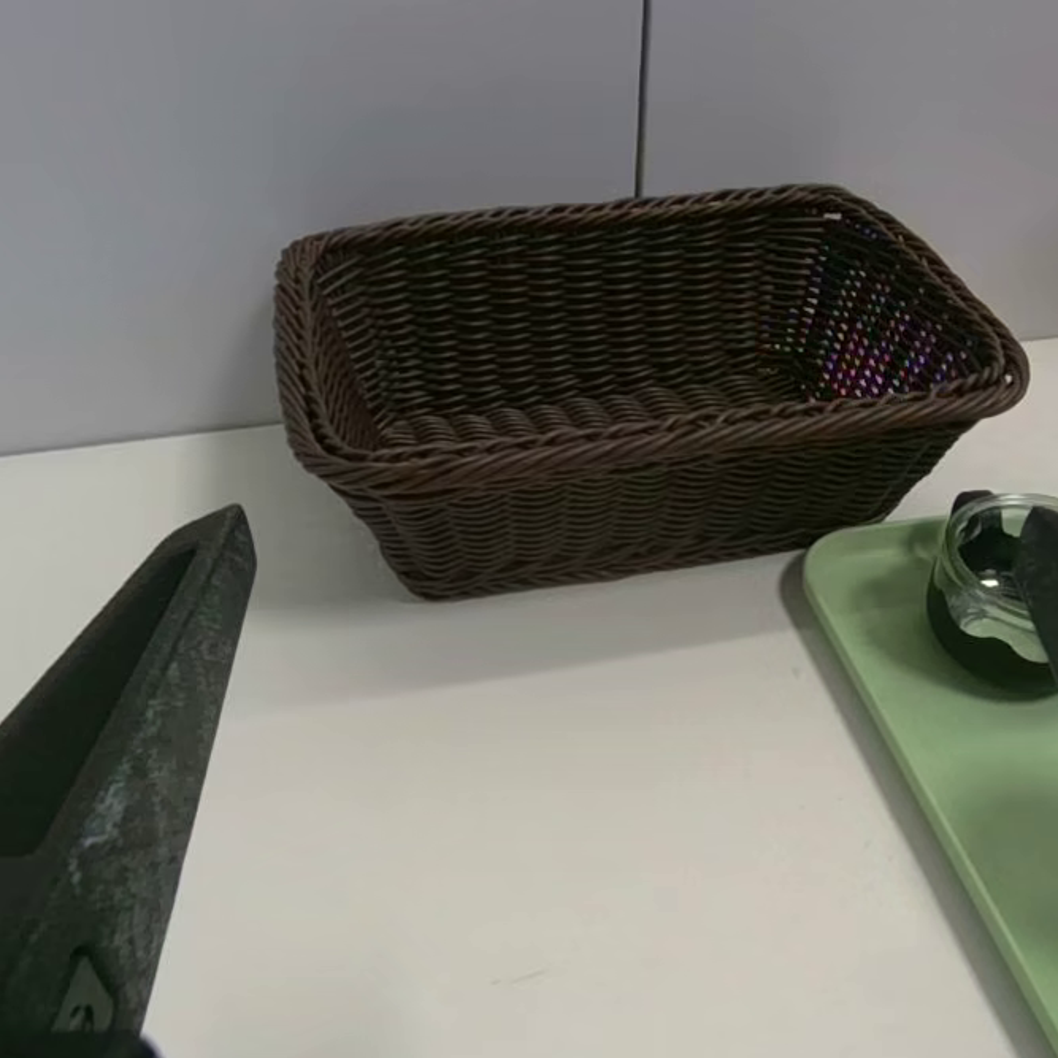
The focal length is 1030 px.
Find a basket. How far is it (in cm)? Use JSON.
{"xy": [633, 386], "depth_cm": 55.8}
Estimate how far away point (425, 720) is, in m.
0.40
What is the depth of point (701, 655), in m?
0.42
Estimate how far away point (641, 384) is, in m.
0.56
